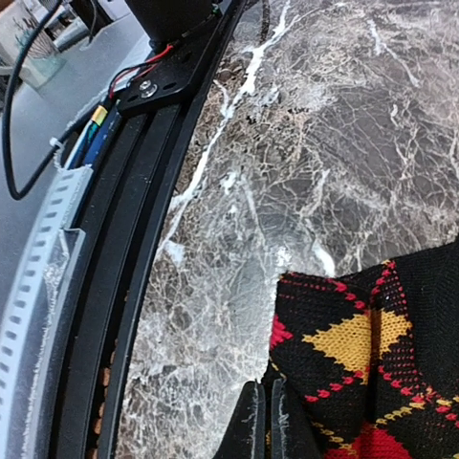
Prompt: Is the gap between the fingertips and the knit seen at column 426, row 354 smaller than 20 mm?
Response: No.

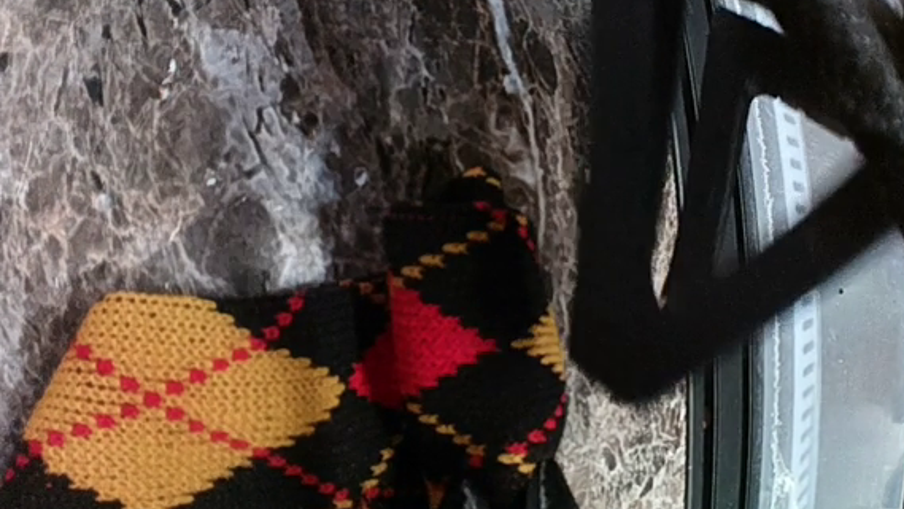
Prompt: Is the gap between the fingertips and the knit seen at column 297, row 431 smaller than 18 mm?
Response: No.

